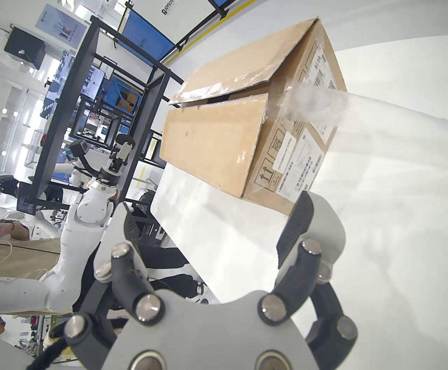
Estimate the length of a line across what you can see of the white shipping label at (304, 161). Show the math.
Real span ≈ 10.2 cm
Endpoints: (289, 200), (314, 140)
Apparent span = √((314 − 289)² + (200 − 140)²) = 65 px
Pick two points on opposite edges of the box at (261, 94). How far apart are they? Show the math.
Real span ≈ 23.2 cm
Endpoints: (220, 189), (293, 25)
Apparent span = √((293 − 220)² + (189 − 25)²) = 180 px
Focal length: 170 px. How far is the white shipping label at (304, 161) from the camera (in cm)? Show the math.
Depth = focal length × real span / apparent span = 170 × 10.2 / 65 = 26.7 cm
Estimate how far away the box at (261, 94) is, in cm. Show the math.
Depth = focal length × real span / apparent span = 170 × 23.2 / 180 = 21.9 cm
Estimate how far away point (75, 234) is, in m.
0.503
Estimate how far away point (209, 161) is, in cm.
25.6
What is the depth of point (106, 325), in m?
0.068
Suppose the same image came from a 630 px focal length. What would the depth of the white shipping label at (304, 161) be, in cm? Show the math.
Depth = focal length × real span / apparent span = 630 × 10.2 / 65 = 98.9 cm
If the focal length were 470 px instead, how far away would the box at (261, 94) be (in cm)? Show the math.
Depth = focal length × real span / apparent span = 470 × 23.2 / 180 = 60.6 cm
